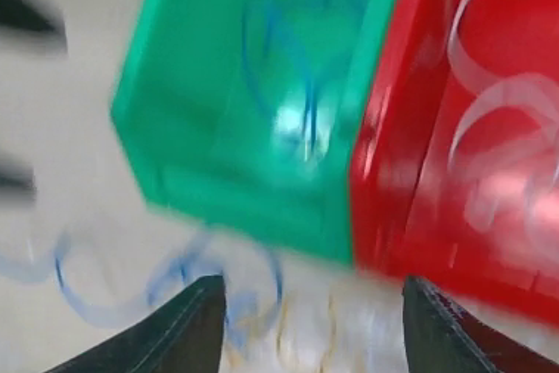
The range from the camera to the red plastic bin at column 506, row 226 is 27.4 cm.
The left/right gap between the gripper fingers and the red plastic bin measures 9.1 cm right.
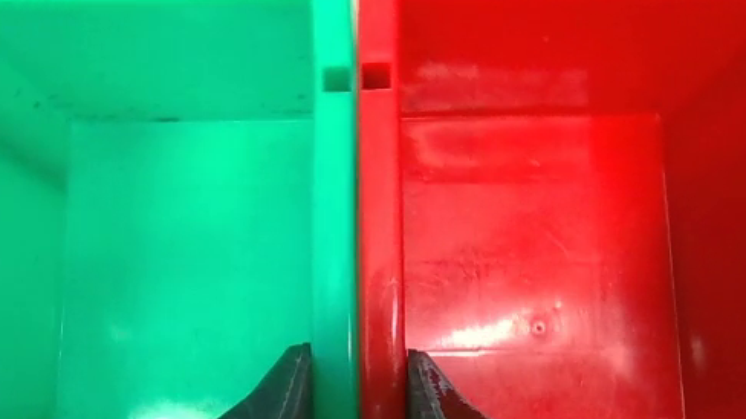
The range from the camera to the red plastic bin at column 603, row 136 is 21.2 cm.
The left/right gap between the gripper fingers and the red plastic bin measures 8.4 cm right.
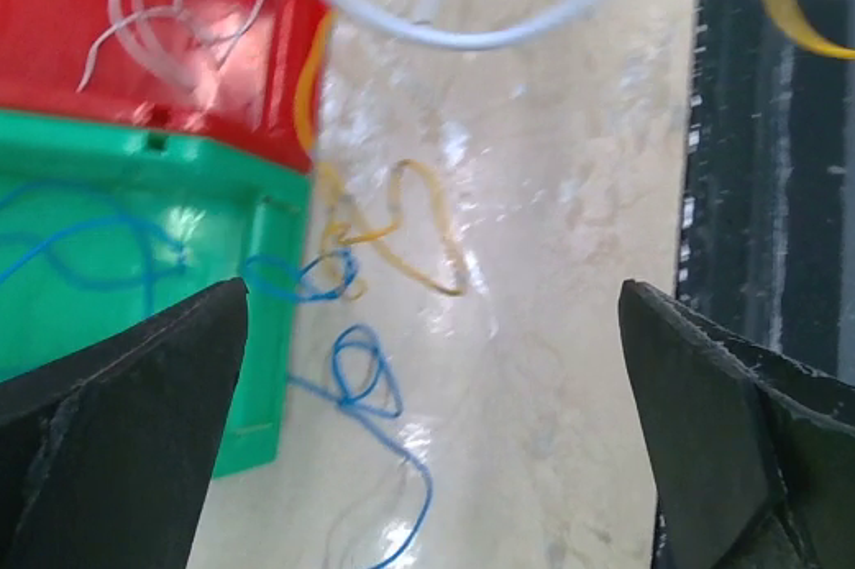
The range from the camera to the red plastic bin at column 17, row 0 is 28.4 cm.
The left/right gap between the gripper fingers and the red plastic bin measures 19.2 cm left.
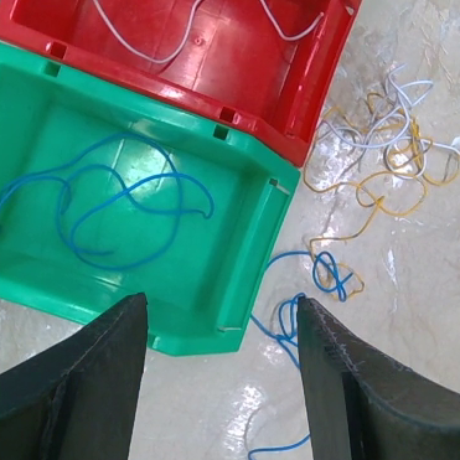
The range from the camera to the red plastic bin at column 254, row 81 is 32.6 cm.
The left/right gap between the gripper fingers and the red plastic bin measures 1.5 cm right.
